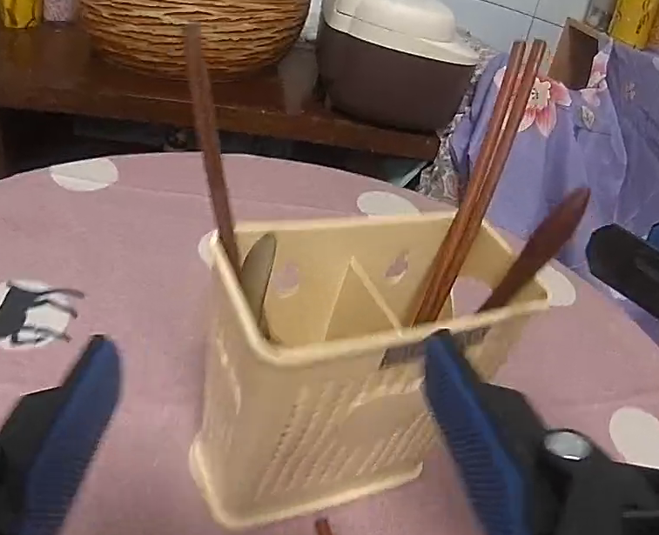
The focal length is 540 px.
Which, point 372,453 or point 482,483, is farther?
point 372,453

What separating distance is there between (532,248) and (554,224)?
0.050 feet

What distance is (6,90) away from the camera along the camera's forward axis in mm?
614

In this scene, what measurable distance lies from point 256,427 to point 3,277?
0.272 metres

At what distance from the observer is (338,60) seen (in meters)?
0.705

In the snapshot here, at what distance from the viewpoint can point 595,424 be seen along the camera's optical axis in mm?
388

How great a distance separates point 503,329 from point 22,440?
193mm

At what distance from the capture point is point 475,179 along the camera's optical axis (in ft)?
0.854

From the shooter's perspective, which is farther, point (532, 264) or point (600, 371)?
point (600, 371)

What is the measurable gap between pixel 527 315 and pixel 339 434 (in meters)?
0.097

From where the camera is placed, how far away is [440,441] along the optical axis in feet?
1.133

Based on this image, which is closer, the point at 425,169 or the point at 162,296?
the point at 162,296

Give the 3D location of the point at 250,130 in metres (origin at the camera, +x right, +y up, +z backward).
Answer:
(-0.109, 0.191, -0.721)

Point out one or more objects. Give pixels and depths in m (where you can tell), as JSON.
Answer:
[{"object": "dark wooden spoon", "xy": [541, 244], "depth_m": 0.230}, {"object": "cream plastic utensil caddy", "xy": [341, 392], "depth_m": 0.201}, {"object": "long-handled spoon", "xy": [215, 175], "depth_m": 0.195}, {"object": "woven basin", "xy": [193, 27]}, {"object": "dark wooden counter", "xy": [97, 79], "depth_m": 0.676}, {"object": "rice cooker", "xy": [393, 53], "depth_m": 0.660}]

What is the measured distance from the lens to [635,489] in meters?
0.077

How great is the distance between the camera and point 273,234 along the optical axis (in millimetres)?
225

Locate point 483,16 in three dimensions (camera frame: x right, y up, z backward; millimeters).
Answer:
(381, 582, -1132)

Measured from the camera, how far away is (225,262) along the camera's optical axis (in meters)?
0.199
